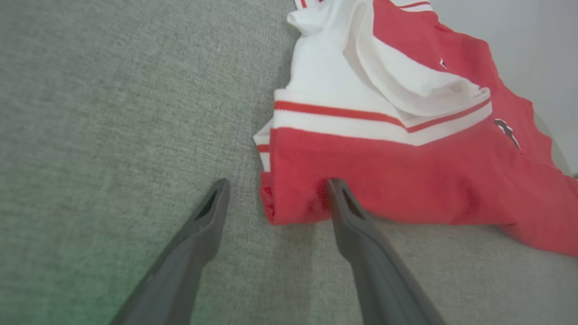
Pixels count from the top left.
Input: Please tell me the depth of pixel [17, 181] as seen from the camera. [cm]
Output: 6.8 cm
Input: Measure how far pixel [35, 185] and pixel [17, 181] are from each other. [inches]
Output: 0.2 in
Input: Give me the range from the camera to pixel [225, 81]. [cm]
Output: 11.7 cm
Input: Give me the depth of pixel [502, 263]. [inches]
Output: 7.6 in
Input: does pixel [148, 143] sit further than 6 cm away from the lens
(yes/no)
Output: yes
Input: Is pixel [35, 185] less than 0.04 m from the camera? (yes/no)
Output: no
